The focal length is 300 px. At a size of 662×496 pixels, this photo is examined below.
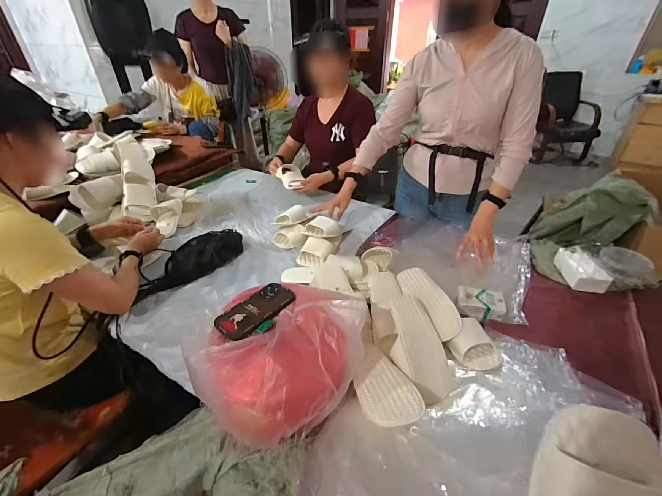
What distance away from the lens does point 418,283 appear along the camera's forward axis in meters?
0.80

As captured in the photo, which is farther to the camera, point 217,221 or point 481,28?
point 217,221

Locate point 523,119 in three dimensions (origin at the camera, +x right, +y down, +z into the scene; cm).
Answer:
(60.6, -40.5, 95.4)

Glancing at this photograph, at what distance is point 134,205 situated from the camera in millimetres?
1163

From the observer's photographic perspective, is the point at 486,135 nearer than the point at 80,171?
Yes

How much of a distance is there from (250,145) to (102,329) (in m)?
2.19

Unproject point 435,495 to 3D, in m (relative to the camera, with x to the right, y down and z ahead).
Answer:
(0.161, 0.382, 0.468)

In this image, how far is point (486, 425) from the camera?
0.52 meters

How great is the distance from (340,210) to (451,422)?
77.6 cm

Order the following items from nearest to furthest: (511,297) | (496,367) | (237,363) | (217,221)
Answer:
(237,363)
(496,367)
(511,297)
(217,221)

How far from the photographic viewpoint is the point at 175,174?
138.7cm

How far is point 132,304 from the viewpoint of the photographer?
2.642 ft

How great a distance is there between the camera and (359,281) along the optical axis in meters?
0.87

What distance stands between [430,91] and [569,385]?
2.976ft

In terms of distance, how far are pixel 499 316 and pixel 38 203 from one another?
5.205 ft

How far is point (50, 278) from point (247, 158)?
7.638 ft

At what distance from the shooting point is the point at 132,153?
1335mm

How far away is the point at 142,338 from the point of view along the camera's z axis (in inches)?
28.57

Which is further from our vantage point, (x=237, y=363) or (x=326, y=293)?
(x=326, y=293)

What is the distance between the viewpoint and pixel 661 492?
294 millimetres

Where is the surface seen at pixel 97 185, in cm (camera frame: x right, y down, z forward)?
(-87.4, -23.5, 113.3)

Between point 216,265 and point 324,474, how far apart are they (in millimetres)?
663

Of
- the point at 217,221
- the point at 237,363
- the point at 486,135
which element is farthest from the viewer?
the point at 217,221
